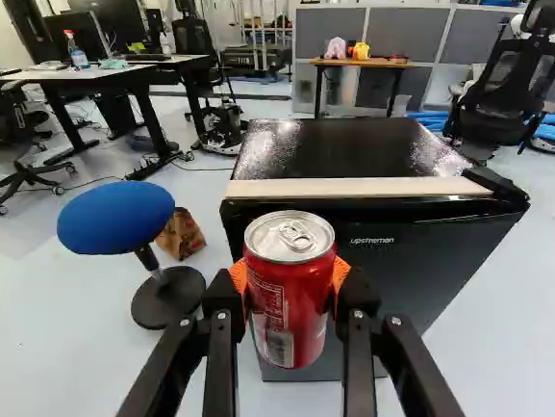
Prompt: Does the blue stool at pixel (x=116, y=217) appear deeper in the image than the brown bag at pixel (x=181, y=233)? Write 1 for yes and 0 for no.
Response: 0

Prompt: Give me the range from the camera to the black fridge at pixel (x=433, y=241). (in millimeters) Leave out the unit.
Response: 362

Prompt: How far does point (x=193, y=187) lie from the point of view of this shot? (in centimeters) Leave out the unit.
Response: 193.4

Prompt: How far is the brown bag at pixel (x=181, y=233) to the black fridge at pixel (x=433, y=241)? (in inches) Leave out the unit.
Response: 44.3

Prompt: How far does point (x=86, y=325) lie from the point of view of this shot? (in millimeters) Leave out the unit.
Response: 1037

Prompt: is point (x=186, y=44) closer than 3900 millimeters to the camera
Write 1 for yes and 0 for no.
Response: 1

